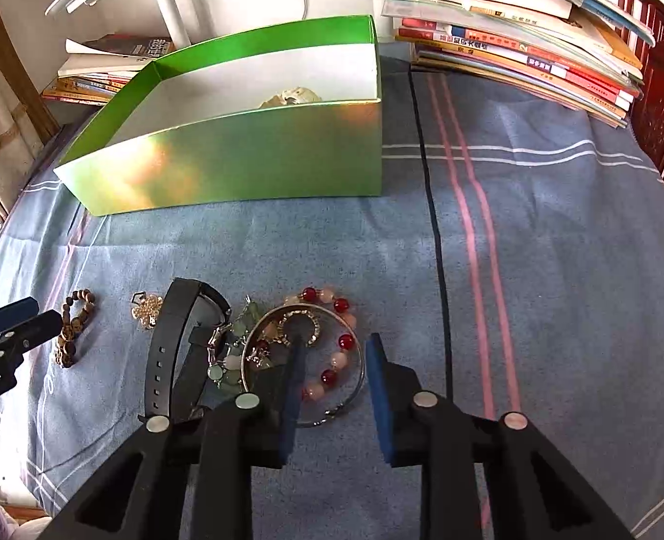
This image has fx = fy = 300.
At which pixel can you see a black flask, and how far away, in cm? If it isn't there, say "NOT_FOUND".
NOT_FOUND

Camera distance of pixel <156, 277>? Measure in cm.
The camera is 18.7 centimeters from pixel <156, 277>.

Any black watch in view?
Yes.

